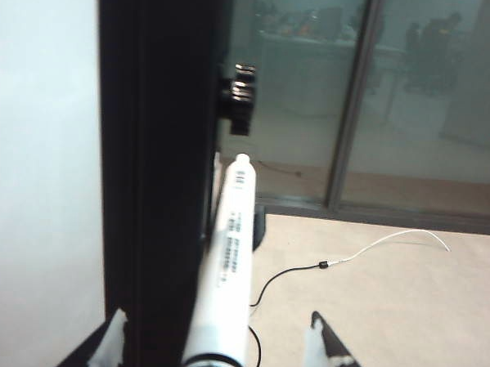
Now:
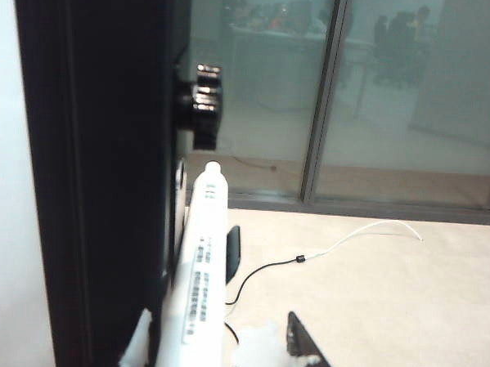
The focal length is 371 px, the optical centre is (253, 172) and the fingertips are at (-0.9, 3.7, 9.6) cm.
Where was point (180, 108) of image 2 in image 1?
[221, 99]
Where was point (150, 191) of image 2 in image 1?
[194, 164]
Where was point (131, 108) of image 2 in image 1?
[182, 96]
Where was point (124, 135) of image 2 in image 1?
[175, 117]
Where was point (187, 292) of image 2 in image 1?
[221, 251]
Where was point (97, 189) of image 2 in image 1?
[152, 161]
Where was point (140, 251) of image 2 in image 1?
[183, 214]
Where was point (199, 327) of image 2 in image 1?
[230, 276]
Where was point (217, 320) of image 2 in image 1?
[245, 275]
